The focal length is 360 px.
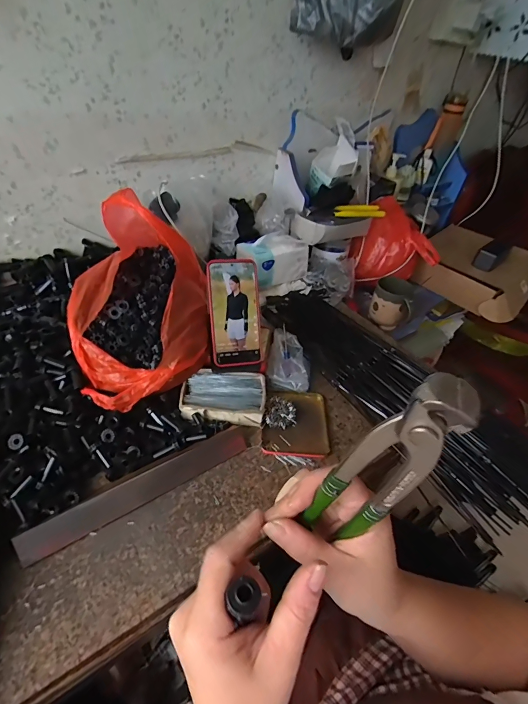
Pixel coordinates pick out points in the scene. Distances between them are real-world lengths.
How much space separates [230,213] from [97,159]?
27.2cm

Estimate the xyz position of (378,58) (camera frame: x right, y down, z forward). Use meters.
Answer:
(0.289, -0.740, 0.903)

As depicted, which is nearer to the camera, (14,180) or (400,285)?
(14,180)

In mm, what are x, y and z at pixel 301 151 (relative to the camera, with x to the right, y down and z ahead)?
(98, -522, 932)

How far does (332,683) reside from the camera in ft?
1.494

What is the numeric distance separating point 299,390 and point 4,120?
25.37 inches

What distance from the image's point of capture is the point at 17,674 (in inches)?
12.94

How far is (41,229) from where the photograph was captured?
0.699 meters

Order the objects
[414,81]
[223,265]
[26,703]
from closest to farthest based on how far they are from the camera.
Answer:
[26,703] < [223,265] < [414,81]

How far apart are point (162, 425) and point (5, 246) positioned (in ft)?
1.598

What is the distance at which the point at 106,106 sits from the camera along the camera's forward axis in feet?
2.097

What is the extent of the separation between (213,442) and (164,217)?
0.431 meters

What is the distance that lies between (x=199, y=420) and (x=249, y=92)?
0.705 m

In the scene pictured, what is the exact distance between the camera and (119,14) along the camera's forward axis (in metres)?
0.577

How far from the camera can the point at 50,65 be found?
0.567 metres

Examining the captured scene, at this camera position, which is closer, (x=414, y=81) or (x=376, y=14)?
(x=376, y=14)

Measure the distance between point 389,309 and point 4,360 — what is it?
74.2 cm

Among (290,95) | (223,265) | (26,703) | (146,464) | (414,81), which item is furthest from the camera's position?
(414,81)

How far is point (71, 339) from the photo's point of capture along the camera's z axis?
513 mm

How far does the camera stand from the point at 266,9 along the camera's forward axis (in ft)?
2.306

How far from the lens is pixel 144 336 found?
0.547 metres

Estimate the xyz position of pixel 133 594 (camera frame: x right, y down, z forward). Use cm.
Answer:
(-13.9, 25.9, 38.2)

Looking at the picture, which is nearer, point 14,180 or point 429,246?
point 14,180
